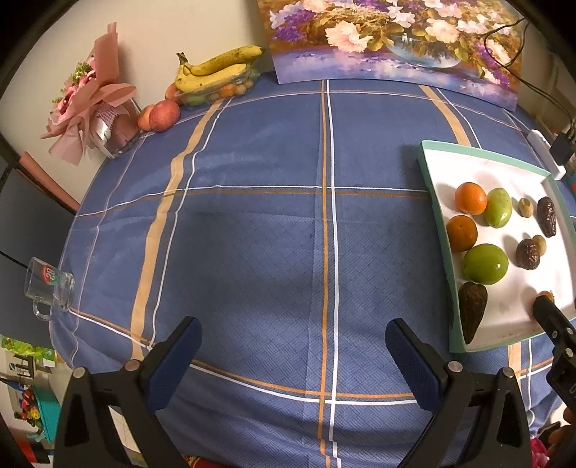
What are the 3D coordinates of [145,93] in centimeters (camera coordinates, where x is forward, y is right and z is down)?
(40.6, -41.9, -45.9)

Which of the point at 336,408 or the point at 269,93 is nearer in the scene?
the point at 336,408

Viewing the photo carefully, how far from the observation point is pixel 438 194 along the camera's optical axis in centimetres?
20.0

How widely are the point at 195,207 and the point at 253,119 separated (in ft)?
0.580

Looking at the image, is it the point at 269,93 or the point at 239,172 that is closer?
the point at 239,172

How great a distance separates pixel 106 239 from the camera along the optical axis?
0.934 feet

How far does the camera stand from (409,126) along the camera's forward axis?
24.3 cm

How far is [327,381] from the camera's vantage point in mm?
159

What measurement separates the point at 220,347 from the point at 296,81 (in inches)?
18.35

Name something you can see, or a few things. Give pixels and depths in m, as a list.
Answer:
- counter [252,234]: 0.227 m

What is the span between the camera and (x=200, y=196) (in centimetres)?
26.4

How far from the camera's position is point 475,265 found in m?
0.142

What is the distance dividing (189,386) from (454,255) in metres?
0.291

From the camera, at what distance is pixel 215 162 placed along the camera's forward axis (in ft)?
0.929

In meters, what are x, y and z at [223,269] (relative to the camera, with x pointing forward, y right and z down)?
(0.218, -0.069, 0.017)

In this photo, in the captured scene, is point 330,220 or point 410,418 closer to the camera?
point 410,418

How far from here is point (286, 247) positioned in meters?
0.214

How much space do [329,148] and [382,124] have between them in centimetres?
9.2
